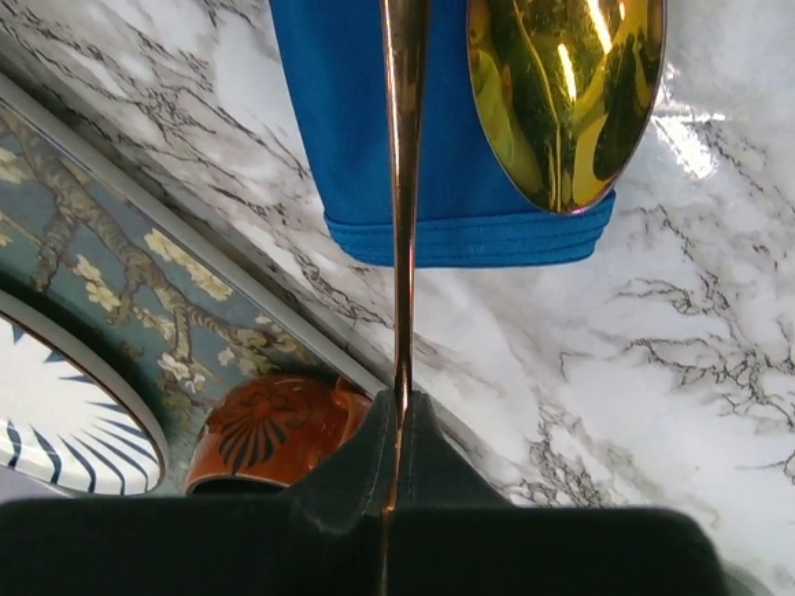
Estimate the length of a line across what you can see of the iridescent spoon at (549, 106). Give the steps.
Real size: about 3.8 cm
Opposite edges: (477, 106), (651, 106)
Size in pixels = 651 - 477 = 174 px
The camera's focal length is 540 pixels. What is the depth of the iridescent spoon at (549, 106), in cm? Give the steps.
Distance from the camera = focal length * real size / size in pixels = 540 * 3.8 / 174 = 11.8 cm
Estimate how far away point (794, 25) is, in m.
0.12
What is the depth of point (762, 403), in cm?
20.4
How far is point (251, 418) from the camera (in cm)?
20.9
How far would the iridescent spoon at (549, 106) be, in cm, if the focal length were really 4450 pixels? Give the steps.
Distance from the camera = focal length * real size / size in pixels = 4450 * 3.8 / 174 = 97.2 cm
